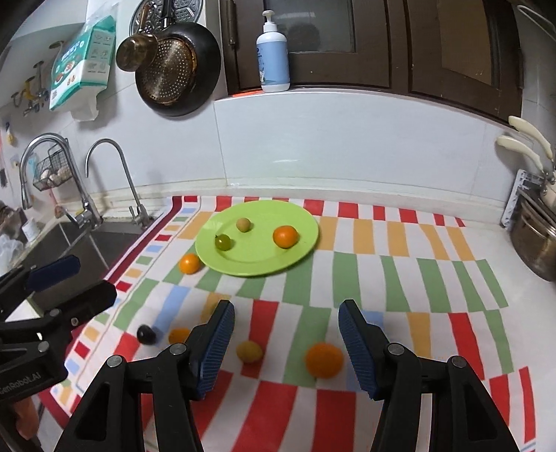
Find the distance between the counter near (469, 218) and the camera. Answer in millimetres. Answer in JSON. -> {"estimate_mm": 408}
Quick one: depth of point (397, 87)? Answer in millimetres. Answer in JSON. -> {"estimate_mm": 378}
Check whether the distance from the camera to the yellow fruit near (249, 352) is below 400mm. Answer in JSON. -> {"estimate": true}
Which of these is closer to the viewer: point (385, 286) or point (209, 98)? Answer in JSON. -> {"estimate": "point (385, 286)"}
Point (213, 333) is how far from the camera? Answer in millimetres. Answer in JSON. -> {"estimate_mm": 85}
